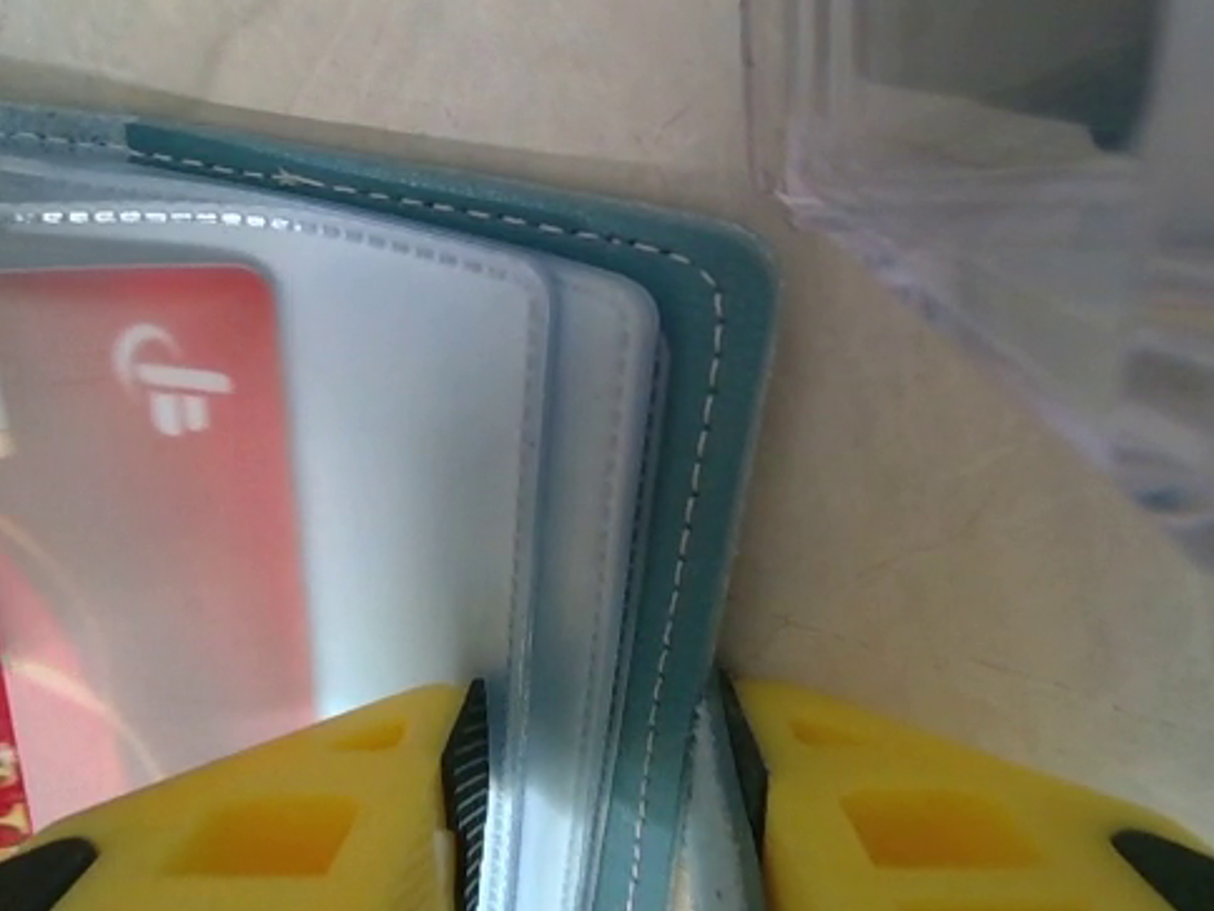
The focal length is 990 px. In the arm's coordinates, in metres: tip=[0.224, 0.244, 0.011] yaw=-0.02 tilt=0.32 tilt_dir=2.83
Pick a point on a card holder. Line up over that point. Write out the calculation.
Card holder: at (680, 505)
Going straight down, the gripper lands at: (595, 729)
Gap right in the image ≈ 0.007 m
Gap up in the image ≈ 0.027 m
Image right, in the arm's axes = (cos(yaw), sin(yaw)) = (cos(-0.02), sin(-0.02)) = (1.000, -0.020)
Image up, in the arm's axes = (-sin(yaw), cos(yaw)) = (0.020, 1.000)
Move = gap right × image right + gap up × image up = 0.007 × (1.000, -0.020) + 0.027 × (0.020, 1.000) = (0.008, 0.027) m
Target = tip + move = (0.224, 0.244) + (0.008, 0.027) = (0.232, 0.271) m
Distance to move = √(0.008² + 0.027²) = 0.028 m
Lined up before moving (within 0.02 m)? 0.028 ≥ 0.02, so no
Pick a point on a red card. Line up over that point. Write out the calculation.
Red card: at (129, 505)
Going straight down, the gripper lands at: (595, 729)
Gap right in the image ≈ -0.043 m
Gap up in the image ≈ 0.021 m
Image right, in the arm's axes = (cos(yaw), sin(yaw)) = (cos(-0.02), sin(-0.02)) = (1.000, -0.020)
Image up, in the arm's axes = (-sin(yaw), cos(yaw)) = (0.020, 1.000)
Move = gap right × image right + gap up × image up = -0.043 × (1.000, -0.020) + 0.021 × (0.020, 1.000) = (-0.043, 0.022) m
Target = tip + move = (0.224, 0.244) + (-0.043, 0.022) = (0.181, 0.266) m
Distance to move = √((-0.043)² + 0.022²) = 0.048 m
Lined up before moving (within 0.02 m)? 0.048 ≥ 0.02, so no
